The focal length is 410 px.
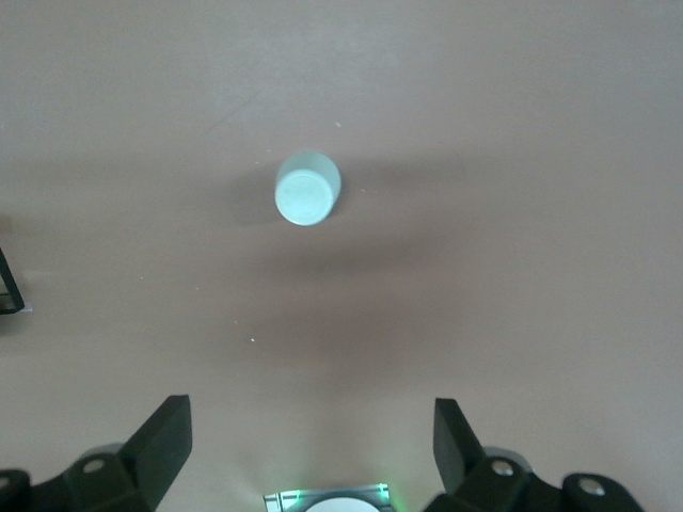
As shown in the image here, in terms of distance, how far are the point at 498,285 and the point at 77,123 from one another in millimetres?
537

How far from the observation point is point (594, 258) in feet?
1.729

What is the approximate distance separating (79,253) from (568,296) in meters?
0.628

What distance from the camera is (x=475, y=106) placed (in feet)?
1.507

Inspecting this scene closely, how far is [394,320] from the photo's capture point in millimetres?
550

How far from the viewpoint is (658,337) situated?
57.2cm

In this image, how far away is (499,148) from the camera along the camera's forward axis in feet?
1.561

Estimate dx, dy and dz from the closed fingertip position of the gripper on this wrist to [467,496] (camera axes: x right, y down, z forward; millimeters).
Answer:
(39, -5, -70)

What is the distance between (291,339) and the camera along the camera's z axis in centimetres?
55.6

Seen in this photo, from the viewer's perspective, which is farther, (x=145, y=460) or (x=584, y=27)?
(x=584, y=27)

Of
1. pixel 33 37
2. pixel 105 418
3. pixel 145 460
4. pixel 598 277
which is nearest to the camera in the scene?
pixel 145 460

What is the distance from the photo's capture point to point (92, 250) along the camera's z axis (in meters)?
0.504

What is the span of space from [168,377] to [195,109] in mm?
360

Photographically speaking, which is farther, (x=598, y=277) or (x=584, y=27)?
(x=598, y=277)

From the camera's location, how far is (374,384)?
585mm

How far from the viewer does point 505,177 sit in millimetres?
488

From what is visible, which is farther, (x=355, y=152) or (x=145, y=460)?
(x=355, y=152)

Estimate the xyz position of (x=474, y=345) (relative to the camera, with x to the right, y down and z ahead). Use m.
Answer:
(0.179, 0.120, 0.567)

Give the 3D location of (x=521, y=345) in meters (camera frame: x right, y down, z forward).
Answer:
(0.245, 0.121, 0.569)

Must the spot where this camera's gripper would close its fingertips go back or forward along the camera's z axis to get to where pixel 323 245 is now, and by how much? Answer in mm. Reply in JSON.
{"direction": "forward", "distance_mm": 347}

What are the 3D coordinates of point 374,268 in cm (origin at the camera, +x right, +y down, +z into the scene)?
(3.8, 1.3, 52.3)

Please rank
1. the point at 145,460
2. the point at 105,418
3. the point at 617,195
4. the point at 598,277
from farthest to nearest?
the point at 105,418 > the point at 598,277 > the point at 617,195 > the point at 145,460

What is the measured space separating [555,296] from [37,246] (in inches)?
25.98

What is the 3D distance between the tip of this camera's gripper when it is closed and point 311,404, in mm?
459

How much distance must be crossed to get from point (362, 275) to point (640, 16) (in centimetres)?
41.2

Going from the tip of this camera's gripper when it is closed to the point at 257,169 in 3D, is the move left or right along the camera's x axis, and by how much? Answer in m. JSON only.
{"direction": "left", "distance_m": 0.089}

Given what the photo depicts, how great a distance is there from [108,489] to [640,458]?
80.7 cm
